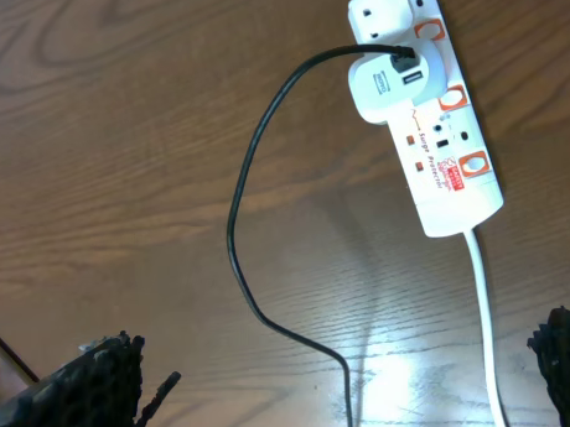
What's the depth of the spot at pixel x=444, y=256 in this frame?
=> 0.336 metres
What's the depth of the spot at pixel x=243, y=55 in this frame?
=> 0.383 metres
What's the depth of the spot at pixel x=271, y=245 in this frame?
=> 0.397 metres
What's the depth of the spot at pixel x=24, y=344 in this frame?
=> 0.548 metres
What's the depth of the spot at pixel x=331, y=12 in this frame?
=> 0.347 metres
What's the depth of the spot at pixel x=221, y=390 in this frame?
=> 0.442 metres
does the camera sit more than 0.81 metres from the spot at pixel x=175, y=129
Answer yes or no.
=> no
